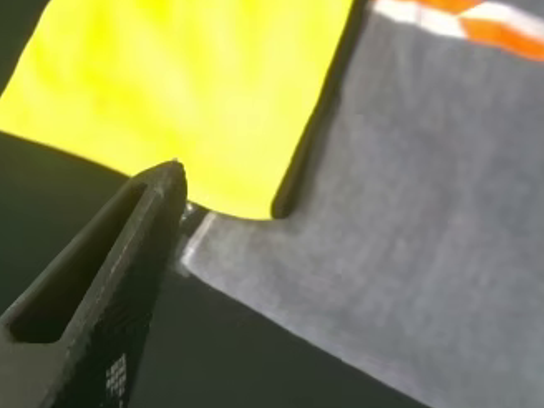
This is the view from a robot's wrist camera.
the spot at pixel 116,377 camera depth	0.093 m
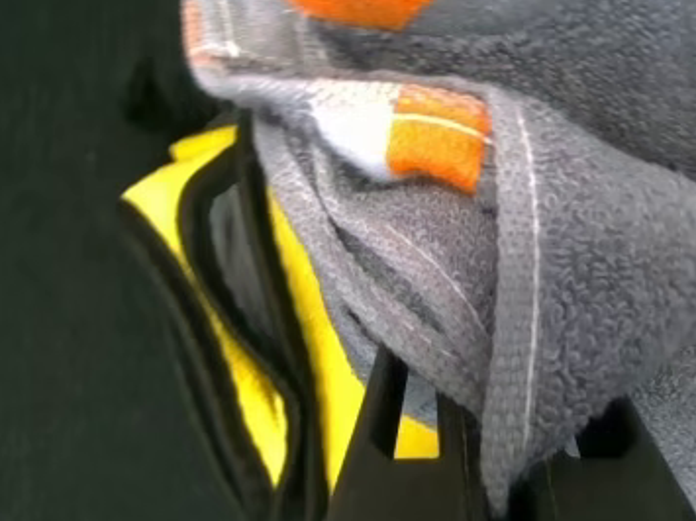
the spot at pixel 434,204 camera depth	0.092 m
